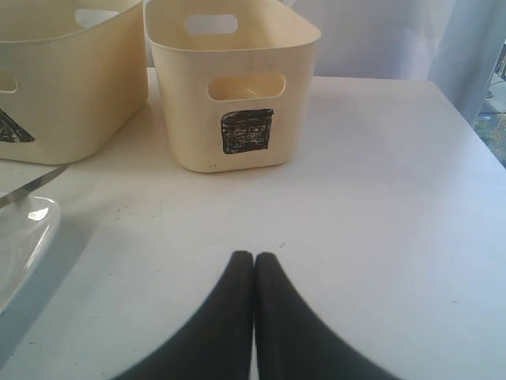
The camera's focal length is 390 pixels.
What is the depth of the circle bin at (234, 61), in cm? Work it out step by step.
Real span ≈ 14.6 cm
Edges: (160, 86), (309, 86)
Apparent span = 309 - 160 = 149 px
Depth = focal length × real span / apparent span = 390 × 14.6 / 149 = 38.2 cm
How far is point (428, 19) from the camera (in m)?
0.711
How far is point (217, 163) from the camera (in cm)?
41.3
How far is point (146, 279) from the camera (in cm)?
30.6
